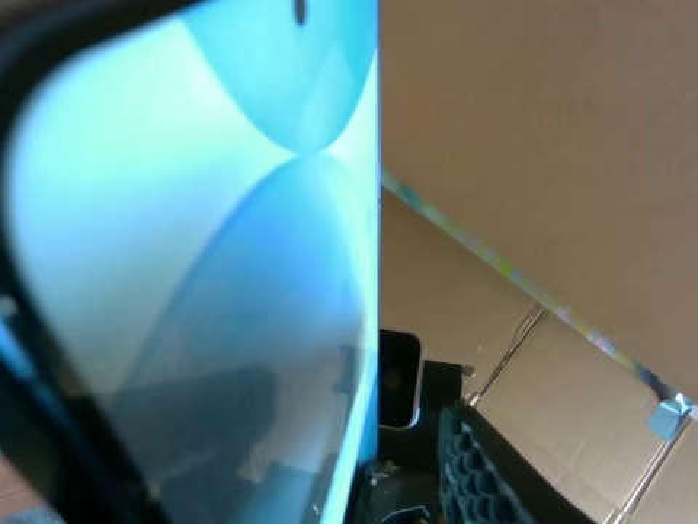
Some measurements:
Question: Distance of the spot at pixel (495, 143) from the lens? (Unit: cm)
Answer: 62.1 cm

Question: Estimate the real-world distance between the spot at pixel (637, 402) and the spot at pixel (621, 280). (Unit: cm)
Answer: 34.3 cm

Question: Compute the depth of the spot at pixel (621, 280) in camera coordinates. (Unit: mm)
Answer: 687 mm

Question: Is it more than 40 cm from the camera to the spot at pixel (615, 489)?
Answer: Yes

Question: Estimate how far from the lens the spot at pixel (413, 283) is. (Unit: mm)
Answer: 934 mm

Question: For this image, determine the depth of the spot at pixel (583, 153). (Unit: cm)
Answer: 52.9 cm

